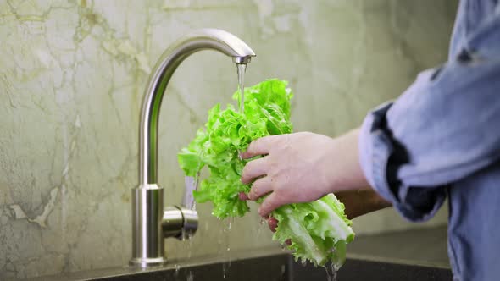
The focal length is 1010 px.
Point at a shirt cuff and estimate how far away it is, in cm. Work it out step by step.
Position in the image: (387, 168)
Edge pixels: (363, 121), (425, 220)
Span in pixels = √((425 - 363)² + (220 - 121)²) = 117 px
True span ≈ 12.8 cm
Distance = focal length · true span / span in pixels = 1010 · 12.8 / 117 = 110.5 cm
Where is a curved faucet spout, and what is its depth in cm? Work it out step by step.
Position in the image: (163, 81)
Edge pixels: (139, 179), (215, 29)
Span in pixels = √((215 - 139)² + (179 - 29)²) = 168 px
True span ≈ 24.9 cm
Distance = focal length · true span / span in pixels = 1010 · 24.9 / 168 = 149.7 cm
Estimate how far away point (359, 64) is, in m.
2.026
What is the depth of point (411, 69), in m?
2.158
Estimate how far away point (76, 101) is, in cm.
155.4
